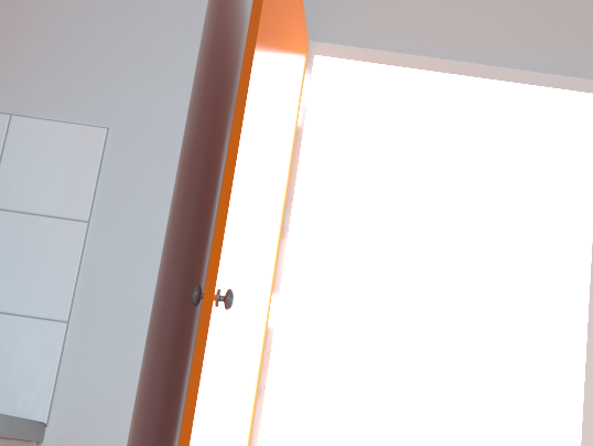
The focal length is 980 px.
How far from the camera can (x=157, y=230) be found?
1.81 meters

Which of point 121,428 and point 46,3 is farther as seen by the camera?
point 46,3

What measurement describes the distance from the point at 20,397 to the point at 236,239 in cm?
50

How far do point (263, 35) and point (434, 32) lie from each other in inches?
42.2

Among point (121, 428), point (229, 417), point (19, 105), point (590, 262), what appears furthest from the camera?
point (590, 262)

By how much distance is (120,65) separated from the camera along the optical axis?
189cm

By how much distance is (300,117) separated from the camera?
2808 mm

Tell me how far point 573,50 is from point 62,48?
1649 millimetres

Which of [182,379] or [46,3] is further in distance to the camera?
[182,379]

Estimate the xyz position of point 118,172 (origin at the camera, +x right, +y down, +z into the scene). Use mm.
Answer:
(-335, -95, 1838)

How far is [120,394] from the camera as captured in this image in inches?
68.5

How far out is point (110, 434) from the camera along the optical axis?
172 centimetres

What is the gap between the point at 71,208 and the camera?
181 centimetres

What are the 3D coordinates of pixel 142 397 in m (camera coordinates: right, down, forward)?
(-0.28, 0.32, 1.83)

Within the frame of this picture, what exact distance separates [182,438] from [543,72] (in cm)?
172

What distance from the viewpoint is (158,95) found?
6.16 ft

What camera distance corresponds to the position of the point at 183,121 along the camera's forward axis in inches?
73.4

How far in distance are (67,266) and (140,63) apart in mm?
418

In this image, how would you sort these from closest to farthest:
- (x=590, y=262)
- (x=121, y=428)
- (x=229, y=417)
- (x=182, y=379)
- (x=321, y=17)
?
(x=121, y=428) < (x=229, y=417) < (x=182, y=379) < (x=590, y=262) < (x=321, y=17)

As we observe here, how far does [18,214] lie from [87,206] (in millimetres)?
128

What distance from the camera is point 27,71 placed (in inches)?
74.2

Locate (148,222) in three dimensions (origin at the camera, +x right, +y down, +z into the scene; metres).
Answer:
(-0.27, 0.00, 1.82)

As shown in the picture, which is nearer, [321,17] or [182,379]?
[182,379]
